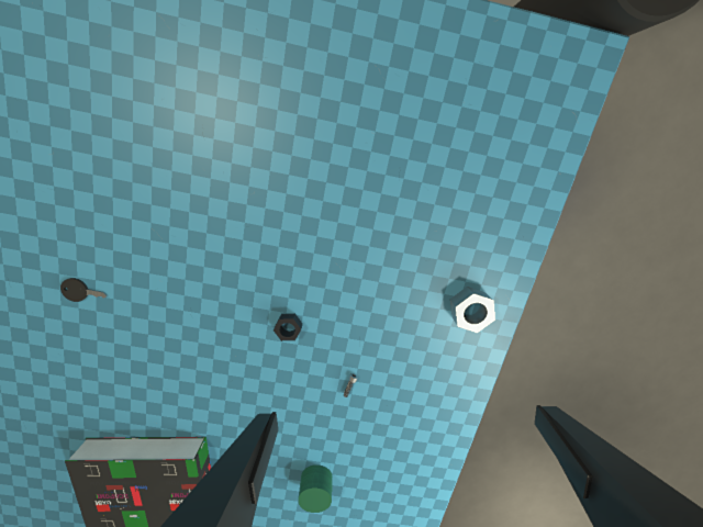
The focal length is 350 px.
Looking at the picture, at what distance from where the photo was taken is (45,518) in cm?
45.6

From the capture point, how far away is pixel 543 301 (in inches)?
46.35

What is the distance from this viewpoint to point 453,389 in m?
0.404

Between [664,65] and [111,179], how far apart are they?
134.9 centimetres

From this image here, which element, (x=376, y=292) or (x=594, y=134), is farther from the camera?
(x=594, y=134)

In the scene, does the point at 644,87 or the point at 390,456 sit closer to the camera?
the point at 390,456

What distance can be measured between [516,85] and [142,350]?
0.460 metres

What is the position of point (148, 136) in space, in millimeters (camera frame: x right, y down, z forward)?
(-183, -115, 313)

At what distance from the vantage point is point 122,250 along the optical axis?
0.346 metres

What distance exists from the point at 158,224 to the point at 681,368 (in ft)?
5.698

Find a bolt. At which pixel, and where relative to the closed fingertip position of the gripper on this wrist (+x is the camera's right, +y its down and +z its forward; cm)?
[349, 384], offset (-1.7, 9.4, 29.3)

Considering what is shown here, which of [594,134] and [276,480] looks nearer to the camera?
[276,480]

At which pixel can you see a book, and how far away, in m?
[135, 478], 0.394 m

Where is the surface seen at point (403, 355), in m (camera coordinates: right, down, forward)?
(0.059, 0.103, 0.389)

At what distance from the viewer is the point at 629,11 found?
0.901 ft

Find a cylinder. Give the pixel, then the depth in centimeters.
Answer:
(315, 489), 40.6 centimeters

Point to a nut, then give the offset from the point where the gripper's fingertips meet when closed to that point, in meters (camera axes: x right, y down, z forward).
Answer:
[288, 334], offset (-0.083, 0.032, 0.271)

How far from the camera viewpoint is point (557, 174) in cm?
33.0

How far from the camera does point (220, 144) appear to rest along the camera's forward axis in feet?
1.038

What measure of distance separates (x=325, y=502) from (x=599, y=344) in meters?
1.228

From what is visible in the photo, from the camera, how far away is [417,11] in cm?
28.7

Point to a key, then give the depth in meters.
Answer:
(78, 290), 0.354 meters
